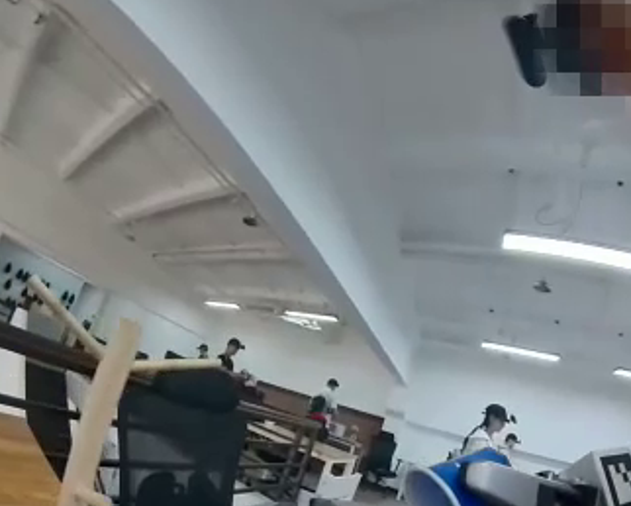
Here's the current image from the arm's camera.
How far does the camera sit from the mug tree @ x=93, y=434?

Somewhere near 0.13m.

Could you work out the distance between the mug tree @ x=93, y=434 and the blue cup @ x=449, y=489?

Approximately 0.25m.

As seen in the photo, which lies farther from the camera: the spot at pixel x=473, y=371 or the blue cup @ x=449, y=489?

The spot at pixel x=473, y=371 is the farther one.

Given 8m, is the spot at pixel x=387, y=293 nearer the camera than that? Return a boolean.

True

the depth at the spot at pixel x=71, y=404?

Depth: 3.84m.

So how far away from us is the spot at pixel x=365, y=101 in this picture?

It's roughly 2.75m from the lens.

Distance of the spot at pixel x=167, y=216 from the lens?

Roughly 5.56m.

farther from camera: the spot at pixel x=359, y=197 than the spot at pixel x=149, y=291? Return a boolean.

False

